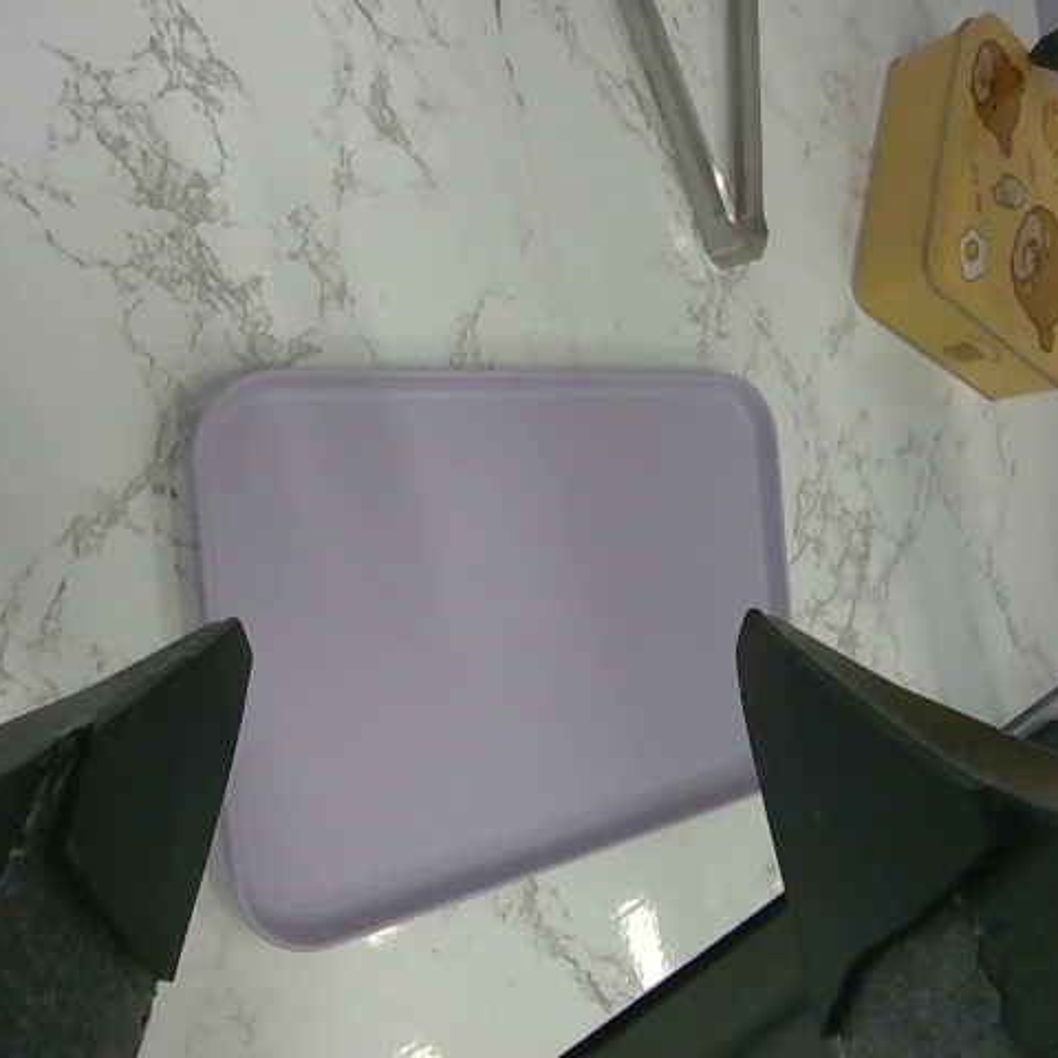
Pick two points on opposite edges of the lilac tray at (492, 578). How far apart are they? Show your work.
True span ≈ 22.1 cm
Edge pixels: (478, 373), (519, 876)
Apparent span = √((519 - 478)² + (876 - 373)²) = 505 px
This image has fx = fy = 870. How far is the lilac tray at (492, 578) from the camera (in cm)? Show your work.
Depth = focal length · true span / apparent span = 870 · 22.1 / 505 = 38.1 cm
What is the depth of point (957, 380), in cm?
58.4
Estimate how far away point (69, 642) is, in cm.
29.5
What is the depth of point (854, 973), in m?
0.101
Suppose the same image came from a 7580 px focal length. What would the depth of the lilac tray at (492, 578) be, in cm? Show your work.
Depth = focal length · true span / apparent span = 7580 · 22.1 / 505 = 331.7 cm
